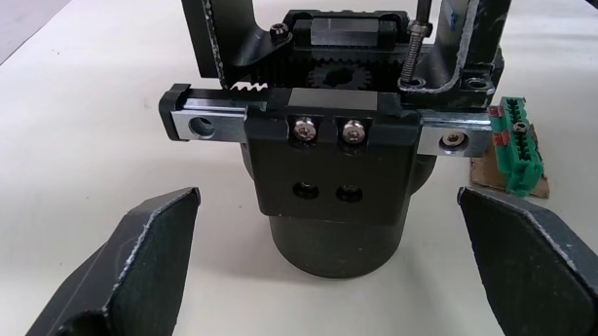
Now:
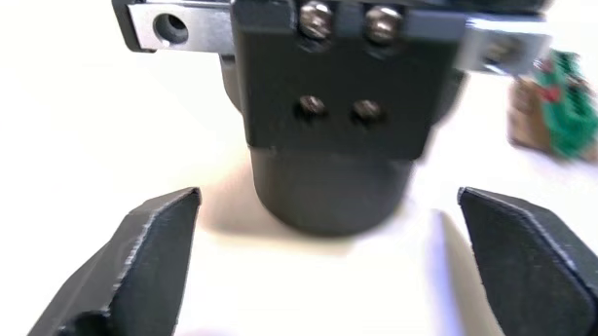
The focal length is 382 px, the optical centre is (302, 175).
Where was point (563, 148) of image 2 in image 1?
[514, 189]
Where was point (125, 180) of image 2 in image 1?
hidden
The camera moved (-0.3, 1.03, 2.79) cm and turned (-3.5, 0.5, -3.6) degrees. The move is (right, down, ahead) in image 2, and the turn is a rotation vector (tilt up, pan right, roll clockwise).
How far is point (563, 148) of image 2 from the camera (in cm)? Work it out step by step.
In image 1: (514, 189)
Lens distortion: small
With the camera's turn undone = (514, 189) rotated by (3.5, -0.5, 3.6) degrees = (509, 179)
Disparity in x = 509 - 563 = -54 px
Pixels from centre = 509 - 302 = 207 px
Depth = (focal length · move right - pixels from centre · move ahead) / disparity = (382 · (-0.3) - 207 · 2.79) / (-54) = (-114.6 - 577.53) / (-54) = -692.13 / (-54) = 12.8 cm
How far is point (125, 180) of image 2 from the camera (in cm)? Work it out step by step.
In image 1: hidden, so can't triangulate
Depth ≈ 12.3 cm
